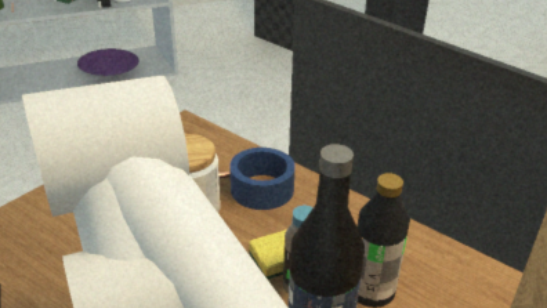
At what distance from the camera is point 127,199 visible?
20.77 inches

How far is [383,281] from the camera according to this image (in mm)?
774

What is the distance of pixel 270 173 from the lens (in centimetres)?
103.0

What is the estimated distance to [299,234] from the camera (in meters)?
0.622

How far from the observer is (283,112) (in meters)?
2.458

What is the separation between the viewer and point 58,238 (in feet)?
2.984

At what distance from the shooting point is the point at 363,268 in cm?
77.2
